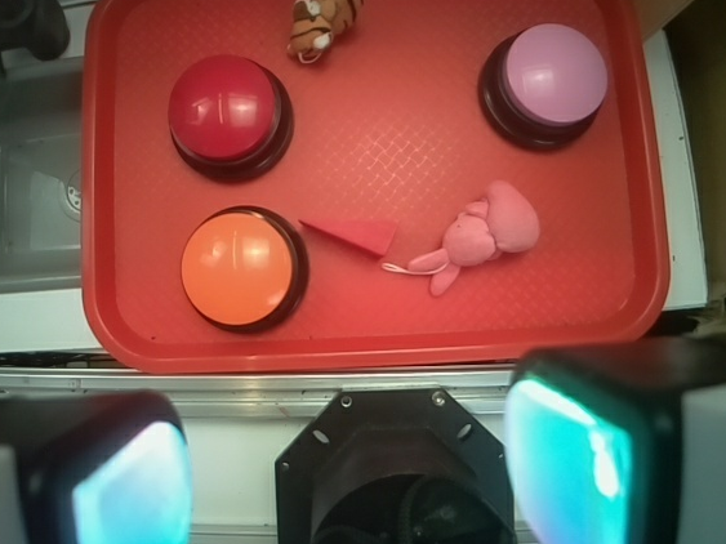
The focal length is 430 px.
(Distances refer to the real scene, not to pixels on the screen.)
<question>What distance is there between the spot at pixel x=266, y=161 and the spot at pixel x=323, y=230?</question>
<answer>About 65 millimetres, straight-line.</answer>
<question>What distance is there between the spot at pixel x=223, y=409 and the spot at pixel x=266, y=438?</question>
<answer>About 35 millimetres, straight-line.</answer>
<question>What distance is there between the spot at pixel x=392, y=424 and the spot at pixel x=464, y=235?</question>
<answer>About 125 millimetres, straight-line.</answer>
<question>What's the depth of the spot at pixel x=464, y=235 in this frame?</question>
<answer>Around 270 millimetres.</answer>
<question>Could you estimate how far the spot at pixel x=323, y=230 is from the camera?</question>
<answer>273 millimetres or so.</answer>
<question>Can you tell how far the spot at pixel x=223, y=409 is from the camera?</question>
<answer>It's roughly 286 millimetres from the lens.</answer>
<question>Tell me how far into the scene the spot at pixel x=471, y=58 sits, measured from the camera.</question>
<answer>About 306 millimetres from the camera.</answer>
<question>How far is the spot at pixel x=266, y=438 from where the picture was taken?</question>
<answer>Looks like 286 millimetres.</answer>
